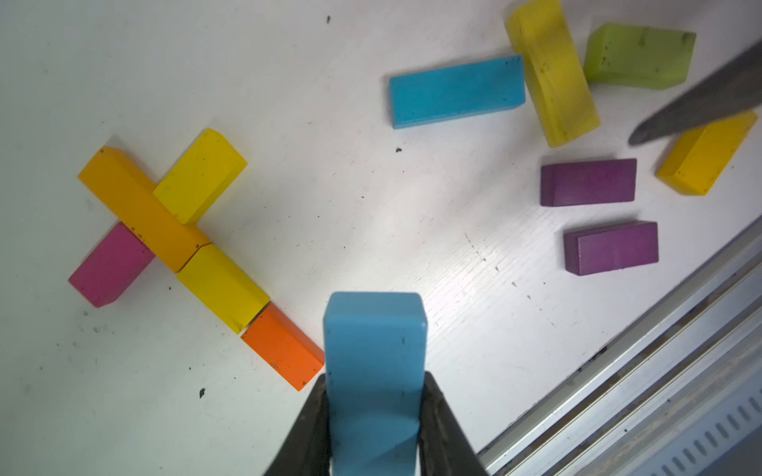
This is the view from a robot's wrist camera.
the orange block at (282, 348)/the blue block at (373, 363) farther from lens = The orange block.
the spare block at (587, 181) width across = 2.9 cm.
